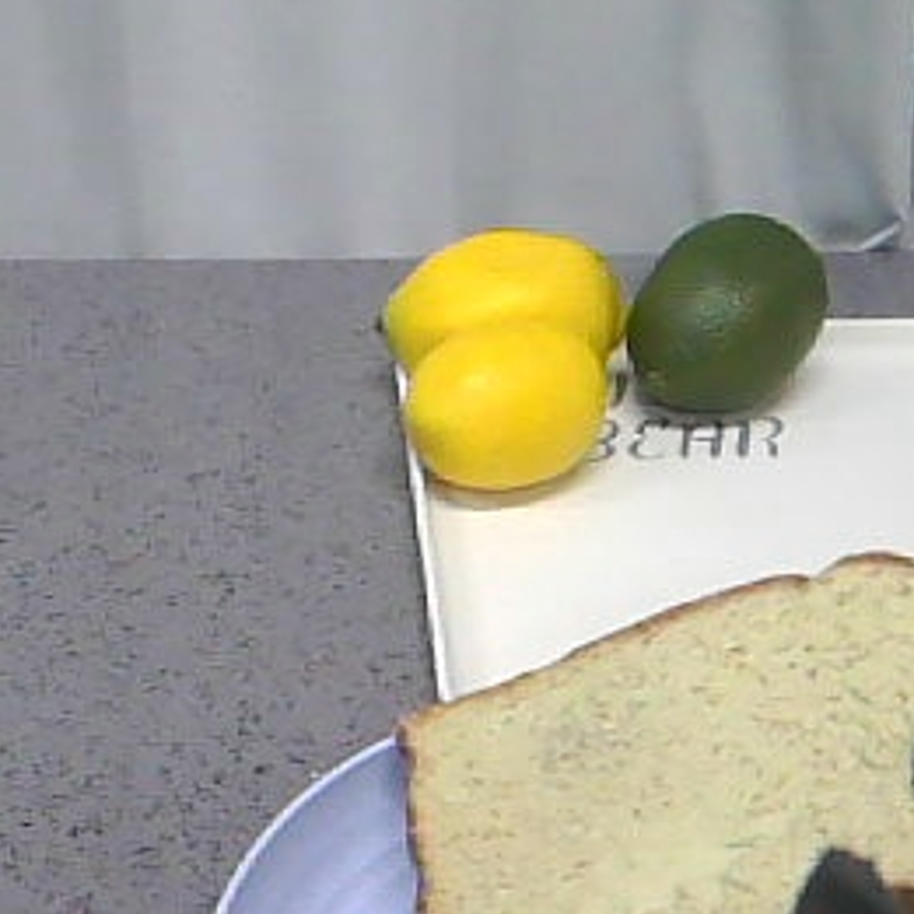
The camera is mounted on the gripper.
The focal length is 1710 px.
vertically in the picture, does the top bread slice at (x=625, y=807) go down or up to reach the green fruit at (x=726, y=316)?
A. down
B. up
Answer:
B. up
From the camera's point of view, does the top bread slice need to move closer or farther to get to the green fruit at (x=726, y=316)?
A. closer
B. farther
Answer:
B. farther
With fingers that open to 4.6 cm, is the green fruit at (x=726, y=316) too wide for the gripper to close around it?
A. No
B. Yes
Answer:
B. Yes
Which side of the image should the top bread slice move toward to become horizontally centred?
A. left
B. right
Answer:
A. left
